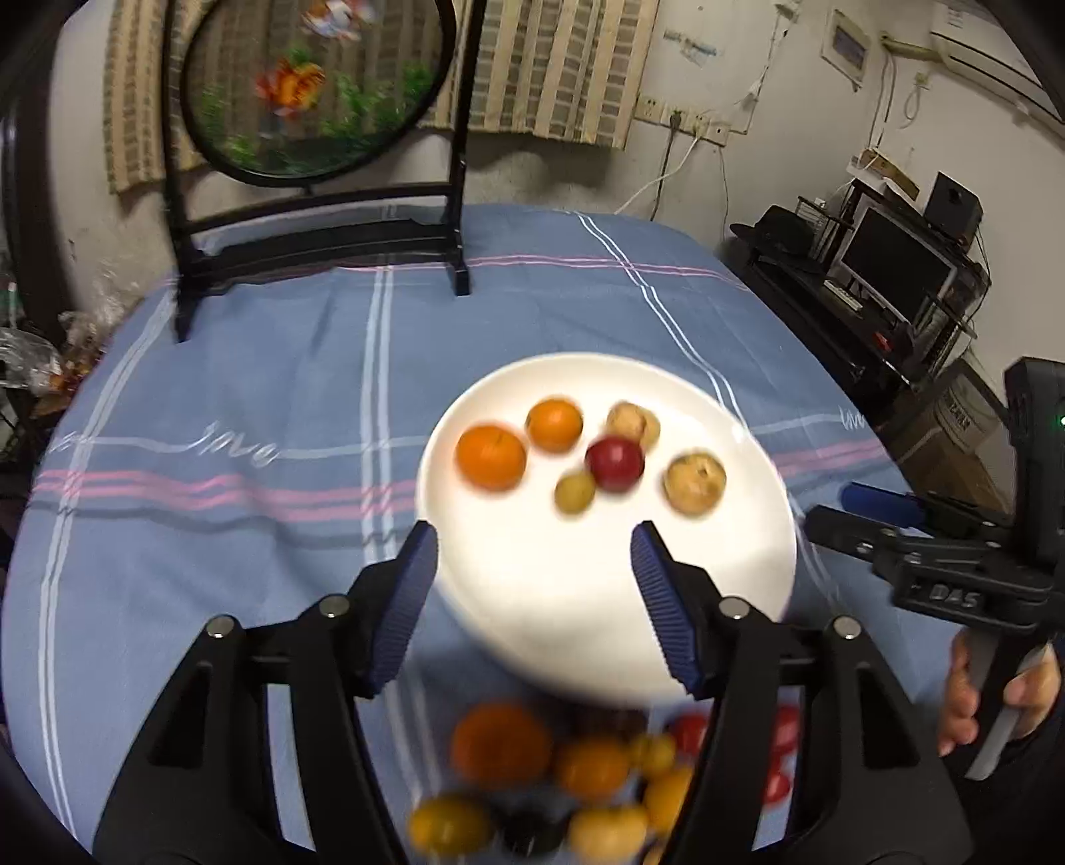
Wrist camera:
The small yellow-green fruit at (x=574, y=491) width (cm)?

about 2.6 centimeters

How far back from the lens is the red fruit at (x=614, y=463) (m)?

about 0.253 meters

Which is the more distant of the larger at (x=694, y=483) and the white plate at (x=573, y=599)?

the larger

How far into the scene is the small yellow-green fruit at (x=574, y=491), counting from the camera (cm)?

about 24.7 centimeters

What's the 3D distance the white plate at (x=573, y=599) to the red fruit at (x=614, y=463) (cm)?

about 8.8 centimeters

